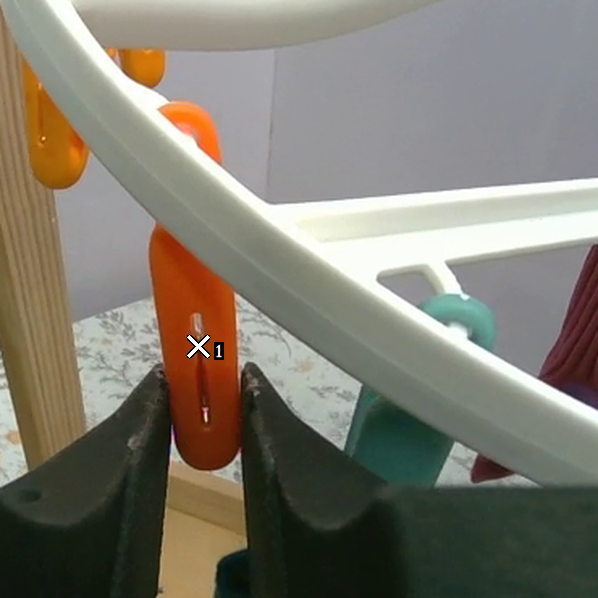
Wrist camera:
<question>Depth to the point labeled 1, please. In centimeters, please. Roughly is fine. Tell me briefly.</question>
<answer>It's 13 cm away.</answer>
